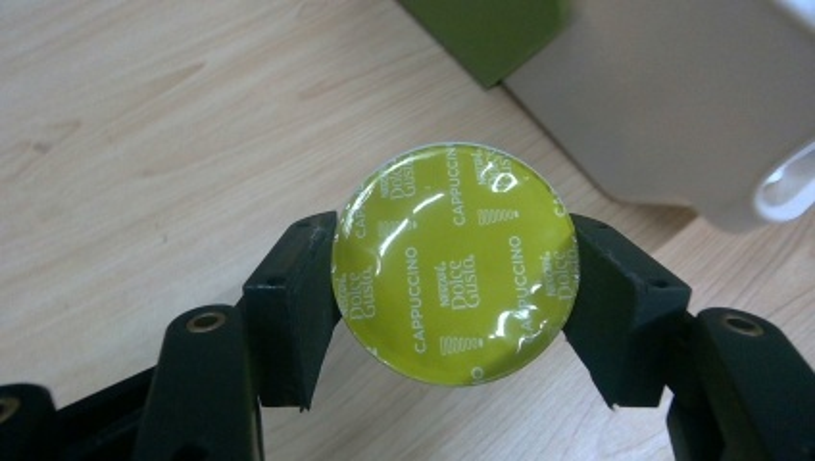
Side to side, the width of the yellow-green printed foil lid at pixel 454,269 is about 47 mm.
